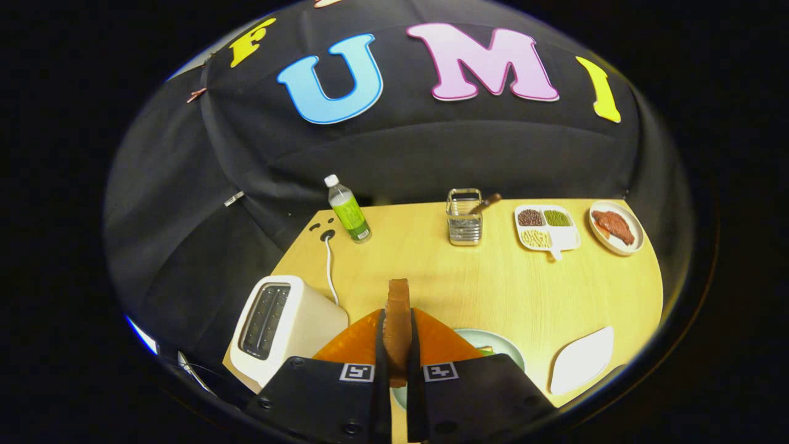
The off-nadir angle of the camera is 54°.
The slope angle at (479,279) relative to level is 0°.
